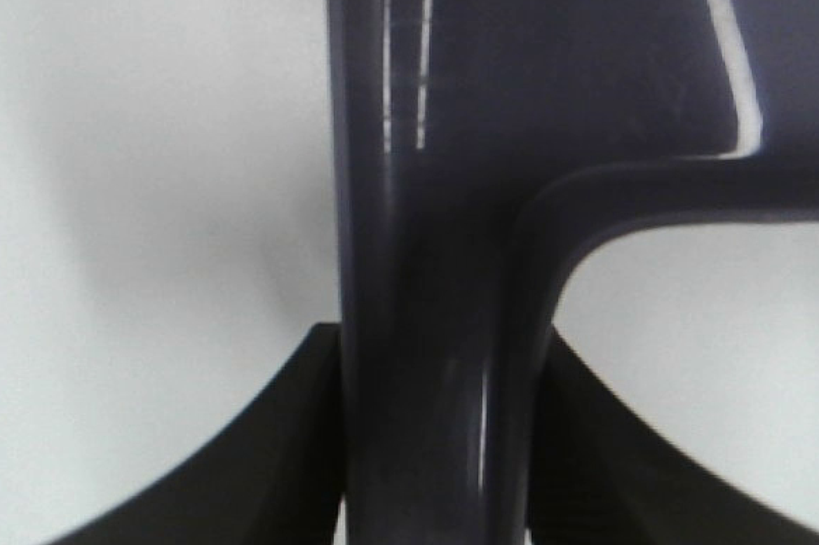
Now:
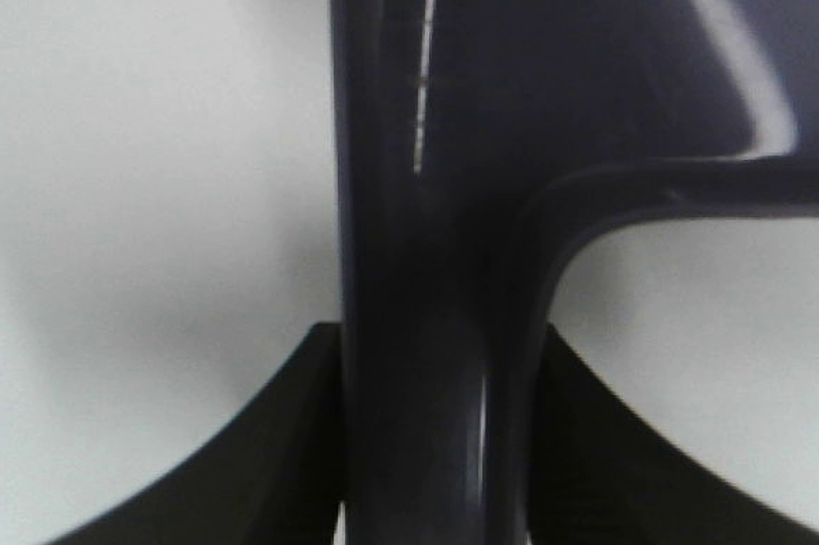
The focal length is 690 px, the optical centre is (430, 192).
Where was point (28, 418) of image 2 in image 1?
[30, 199]
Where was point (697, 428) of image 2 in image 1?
[655, 276]
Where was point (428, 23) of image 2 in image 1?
moved
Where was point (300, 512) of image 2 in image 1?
on the gripper
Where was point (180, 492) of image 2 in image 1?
on the gripper
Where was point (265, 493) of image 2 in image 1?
on the gripper
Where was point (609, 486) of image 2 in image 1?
on the gripper
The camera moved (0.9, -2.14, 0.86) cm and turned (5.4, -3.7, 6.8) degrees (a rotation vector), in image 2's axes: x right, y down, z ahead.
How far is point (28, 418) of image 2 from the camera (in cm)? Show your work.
Same point in image 1: (30, 199)
Lens distortion: small
Without the rotation = (30, 199) rotated by (-5.4, 3.7, -6.8) degrees = (92, 306)
Parallax in y = 306 - 418 = -112 px
Pixels from centre = 306 - 192 = 114 px
Depth = (focal length × move down - pixels from centre × move ahead) / parallax = (690 × (-2.14) - 114 × 0.86) / (-112) = (-1476.6 - 98.04) / (-112) = -1574.64 / (-112) = 14.1 cm
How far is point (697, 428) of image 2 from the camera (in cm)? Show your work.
Same point in image 1: (655, 276)
Lens distortion: small
Without the rotation = (655, 276) rotated by (-5.4, 3.7, -6.8) degrees = (722, 314)
Parallax in y = 314 - 428 = -114 px
Pixels from centre = 314 - 192 = 122 px
Depth = (focal length × move down - pixels from centre × move ahead) / parallax = (690 × (-2.14) - 122 × 0.86) / (-114) = (-1476.6 - 104.92) / (-114) = -1581.52 / (-114) = 13.9 cm
